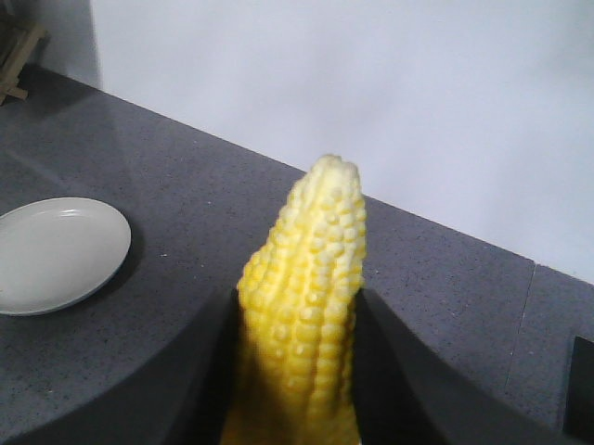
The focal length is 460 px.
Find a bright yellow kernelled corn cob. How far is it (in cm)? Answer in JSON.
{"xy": [300, 283], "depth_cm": 10.3}
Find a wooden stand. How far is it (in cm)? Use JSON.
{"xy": [19, 34], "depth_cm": 93.0}
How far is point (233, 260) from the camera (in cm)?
60.3
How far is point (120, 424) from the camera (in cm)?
6.3
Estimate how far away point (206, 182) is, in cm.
72.7
